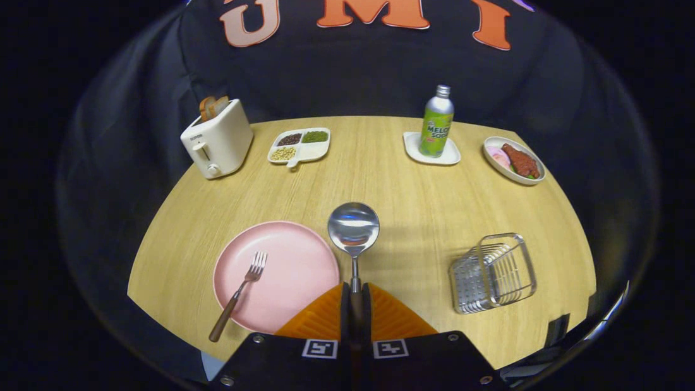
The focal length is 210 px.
Prompt: Is the point at (285, 143) at a shallower depth than the point at (208, 277)? (Y/N)
Response: N

Prompt: Is the gap between the camera and the point at (290, 205) smaller than 20 centimetres? (Y/N)
Response: N

Prompt: How far is the point at (288, 78) from me, looking through this camera? [cm] A rough figure will do. Leave out the unit.
Response: 63

Prompt: Please tell me the depth of the point at (395, 199) as seen from the camera. [cm] A rough figure will do. Leave out the unit.
Response: 39

Prompt: Do you think the point at (191, 136) or the point at (464, 109) is closer to the camera?
Response: point at (191, 136)

Prompt: How long would a straight line from the point at (290, 205) to the point at (288, 78) be? [cm] A rough figure will do. Leave out the unit.
Response: 58

